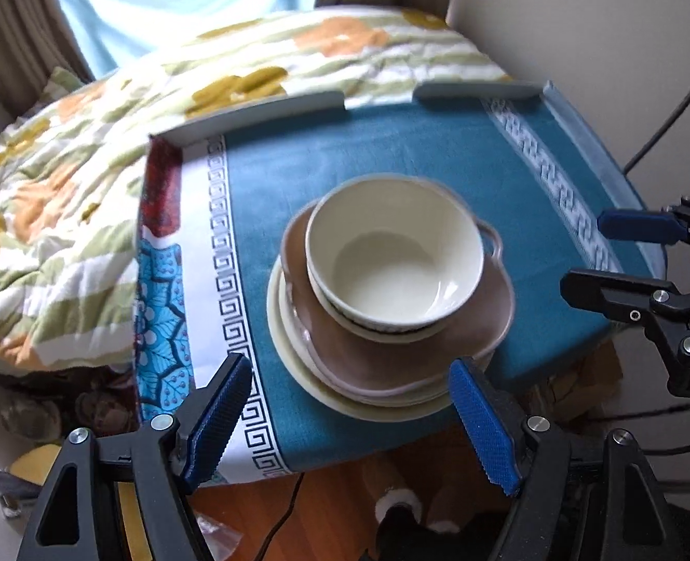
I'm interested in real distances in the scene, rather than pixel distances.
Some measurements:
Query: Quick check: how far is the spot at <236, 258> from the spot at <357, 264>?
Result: 14.7 cm.
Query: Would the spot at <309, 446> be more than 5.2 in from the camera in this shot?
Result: Yes.
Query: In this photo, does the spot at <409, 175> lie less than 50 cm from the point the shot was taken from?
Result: Yes.
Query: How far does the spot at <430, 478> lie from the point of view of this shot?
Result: 79.8 cm.
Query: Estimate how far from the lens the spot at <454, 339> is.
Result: 20.7 cm.
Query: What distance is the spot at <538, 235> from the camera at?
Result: 33.8 cm.
